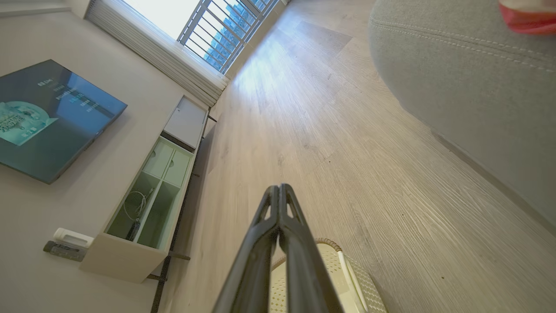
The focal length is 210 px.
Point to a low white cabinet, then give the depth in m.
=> x=152, y=196, 1.5 m
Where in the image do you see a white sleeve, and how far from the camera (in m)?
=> The camera can't see the white sleeve from here.
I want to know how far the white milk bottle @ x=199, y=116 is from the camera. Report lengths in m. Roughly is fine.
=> I don't see the white milk bottle anywhere in the frame.
